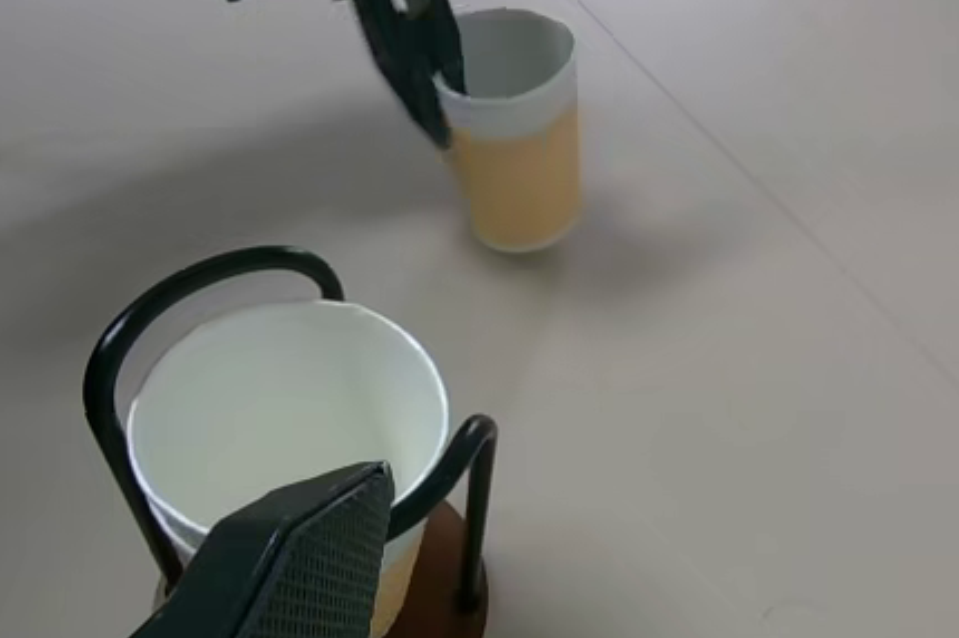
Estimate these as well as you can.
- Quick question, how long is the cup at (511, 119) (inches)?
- 4.0 in
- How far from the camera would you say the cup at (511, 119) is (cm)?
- 34.7 cm
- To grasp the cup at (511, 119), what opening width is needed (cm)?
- 5.4 cm
